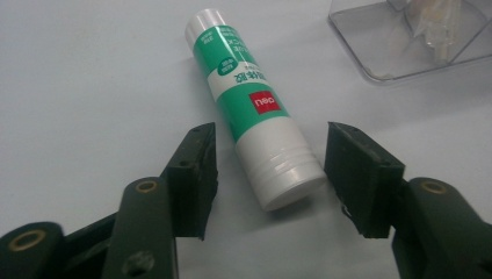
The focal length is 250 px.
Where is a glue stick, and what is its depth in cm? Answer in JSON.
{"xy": [277, 159], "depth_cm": 8.6}
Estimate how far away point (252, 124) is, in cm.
9.2
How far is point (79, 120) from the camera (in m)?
0.125
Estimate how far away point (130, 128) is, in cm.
12.1
